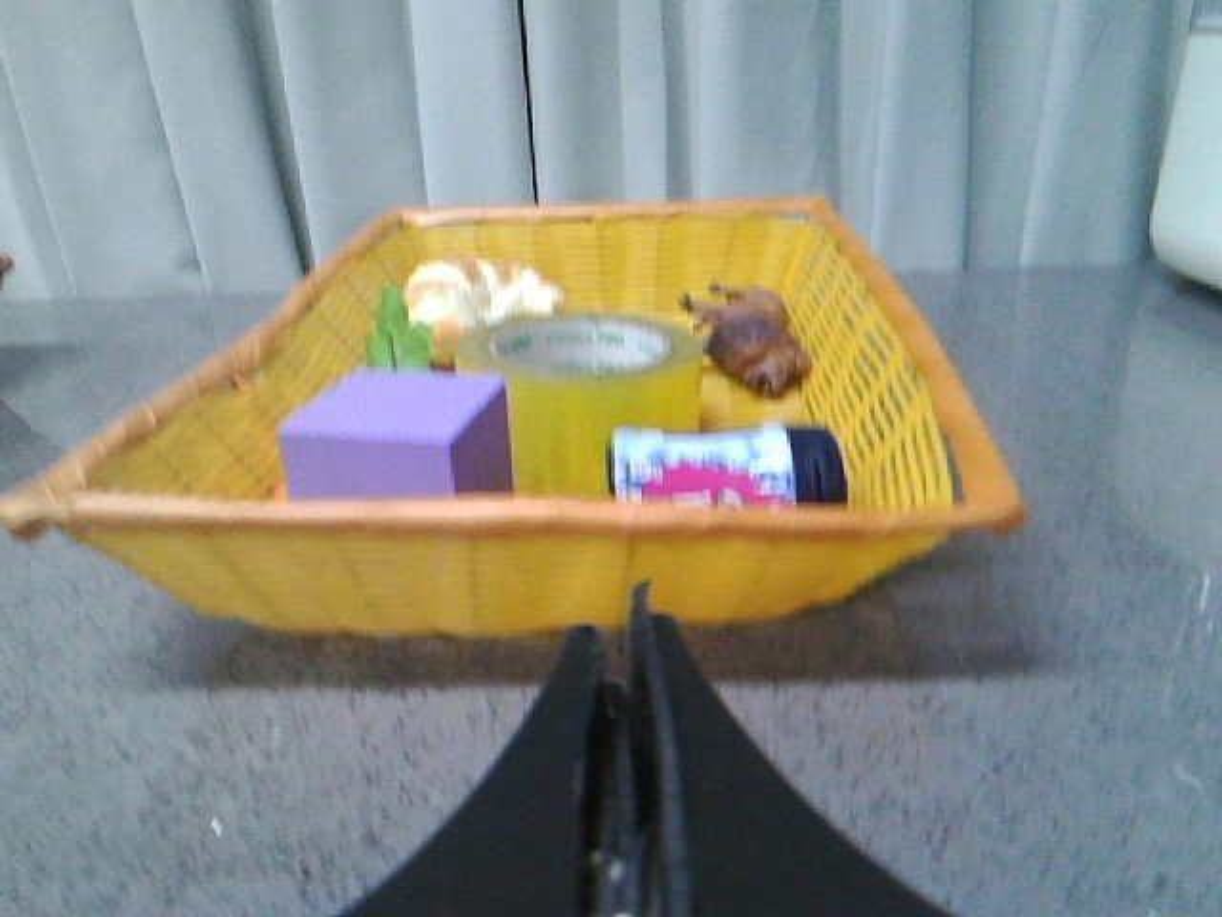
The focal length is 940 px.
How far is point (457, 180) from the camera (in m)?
0.743
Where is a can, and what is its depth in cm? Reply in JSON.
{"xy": [728, 469], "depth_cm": 31.1}
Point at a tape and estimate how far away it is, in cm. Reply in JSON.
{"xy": [579, 394], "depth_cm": 37.0}
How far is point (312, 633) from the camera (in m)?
0.316
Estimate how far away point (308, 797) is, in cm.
25.4
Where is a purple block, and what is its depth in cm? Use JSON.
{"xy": [396, 436], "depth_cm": 30.0}
